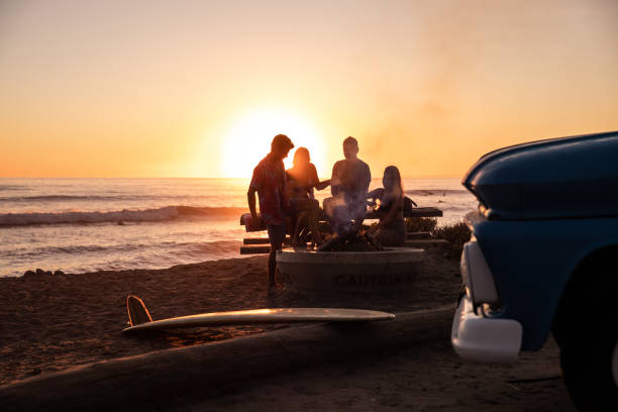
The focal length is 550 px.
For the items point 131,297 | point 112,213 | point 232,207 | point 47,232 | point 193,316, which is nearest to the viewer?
point 193,316

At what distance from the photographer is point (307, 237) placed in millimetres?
8484

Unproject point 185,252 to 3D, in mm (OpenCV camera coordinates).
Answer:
(-3833, 1455, 17094)

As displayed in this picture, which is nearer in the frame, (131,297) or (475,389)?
(475,389)

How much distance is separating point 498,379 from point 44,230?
26.7 m

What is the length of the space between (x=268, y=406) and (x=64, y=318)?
386 cm

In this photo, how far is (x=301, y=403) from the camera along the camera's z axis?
3.71 meters

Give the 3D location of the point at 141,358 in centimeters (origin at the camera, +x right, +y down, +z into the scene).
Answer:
(-110, 100, 362)

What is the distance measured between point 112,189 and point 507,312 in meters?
65.7

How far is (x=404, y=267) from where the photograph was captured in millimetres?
7105

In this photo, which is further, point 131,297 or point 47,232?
point 47,232

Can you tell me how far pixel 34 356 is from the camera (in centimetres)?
494

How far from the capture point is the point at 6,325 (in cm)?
609

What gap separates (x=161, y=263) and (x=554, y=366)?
39.4ft

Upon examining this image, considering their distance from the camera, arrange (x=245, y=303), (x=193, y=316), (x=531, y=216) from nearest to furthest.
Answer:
(x=531, y=216) → (x=193, y=316) → (x=245, y=303)

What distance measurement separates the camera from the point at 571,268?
8.23 ft

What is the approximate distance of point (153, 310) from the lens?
6.96 meters

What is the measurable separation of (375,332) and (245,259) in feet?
23.2

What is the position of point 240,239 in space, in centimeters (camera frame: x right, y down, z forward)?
(-256, 127, 2072)

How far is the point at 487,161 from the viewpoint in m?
2.79

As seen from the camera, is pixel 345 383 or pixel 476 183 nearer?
pixel 476 183

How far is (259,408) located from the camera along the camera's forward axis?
362cm

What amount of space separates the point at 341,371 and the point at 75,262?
1317cm
